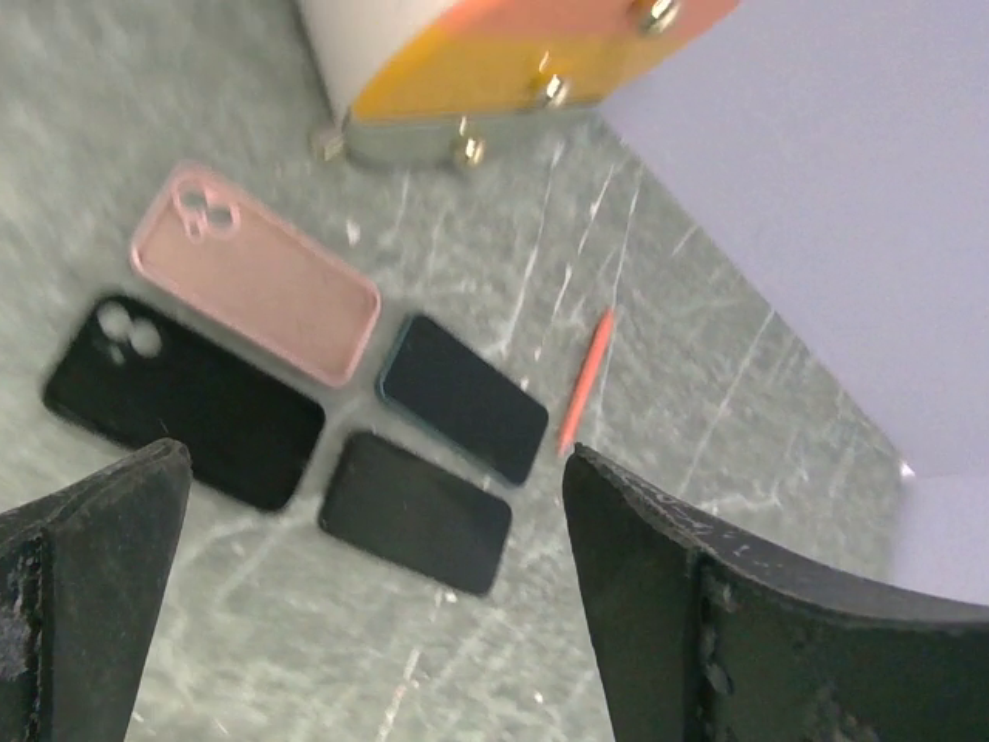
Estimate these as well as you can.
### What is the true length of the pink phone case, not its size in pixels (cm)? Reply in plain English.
At its longest, the pink phone case measures roughly 15.4 cm.

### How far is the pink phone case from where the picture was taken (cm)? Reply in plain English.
The pink phone case has a depth from the camera of 40.2 cm.

